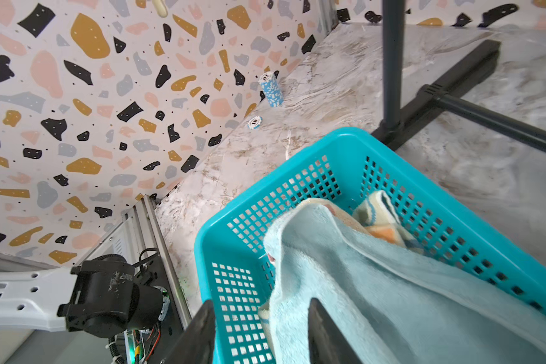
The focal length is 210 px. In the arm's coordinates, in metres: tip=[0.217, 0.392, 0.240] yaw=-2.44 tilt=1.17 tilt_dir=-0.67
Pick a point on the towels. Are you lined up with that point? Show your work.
Towels: pixel (372, 279)
Going straight down, the gripper lands at: (342, 345)
Offset right in the image ≈ 0.050 m
Offset up in the image ≈ 0.038 m
Image right, in the arm's axes = (cos(yaw), sin(yaw)) = (cos(-2.44), sin(-2.44)) = (-0.764, -0.645)
Image up, in the arm's axes = (-sin(yaw), cos(yaw)) = (0.645, -0.764)
Move = offset right × image right + offset up × image up = 0.050 × (-0.764, -0.645) + 0.038 × (0.645, -0.764) = (-0.014, -0.061) m
Target = tip + move = (0.217, 0.392) + (-0.014, -0.061) = (0.203, 0.331) m
Distance to move = √((-0.014)² + (-0.061)²) = 0.063 m
Lined up (within 0.02 m)? 0.063 ≥ 0.02, so no
